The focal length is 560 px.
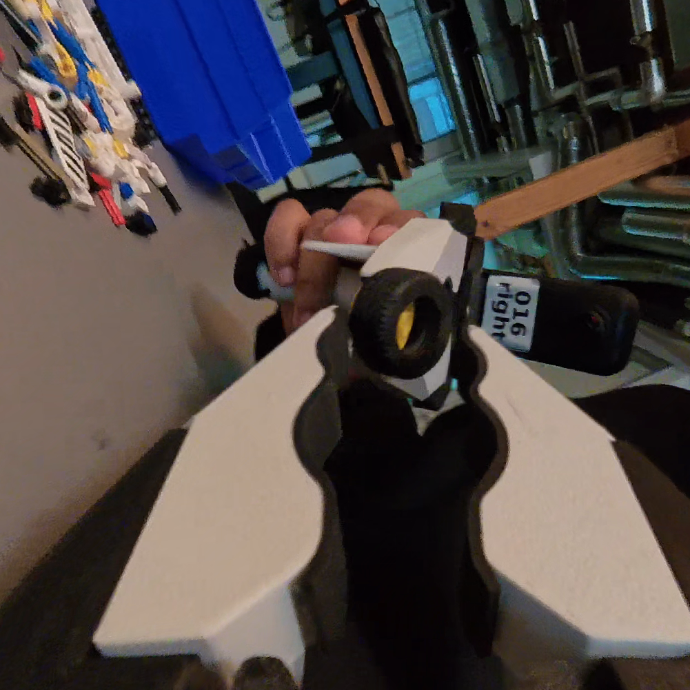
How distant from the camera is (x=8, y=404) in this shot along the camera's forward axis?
0.482 ft

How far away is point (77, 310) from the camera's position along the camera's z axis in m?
0.20

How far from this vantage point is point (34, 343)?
169 mm

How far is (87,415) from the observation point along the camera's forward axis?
0.582 ft

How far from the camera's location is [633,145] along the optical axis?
2.90 metres

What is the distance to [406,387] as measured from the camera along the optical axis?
7.79 inches

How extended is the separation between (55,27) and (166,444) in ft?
0.88

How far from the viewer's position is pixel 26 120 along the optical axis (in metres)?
0.22

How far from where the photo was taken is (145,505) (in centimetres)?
8.3

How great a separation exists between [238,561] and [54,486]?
9.5 cm

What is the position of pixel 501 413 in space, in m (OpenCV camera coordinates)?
(0.029, 0.013, 0.096)

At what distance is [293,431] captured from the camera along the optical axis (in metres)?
0.10

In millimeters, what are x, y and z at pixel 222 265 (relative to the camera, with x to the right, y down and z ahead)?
(-92, -59, 462)

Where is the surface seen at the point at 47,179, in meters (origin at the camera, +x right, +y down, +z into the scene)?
(-0.099, -0.055, 0.209)
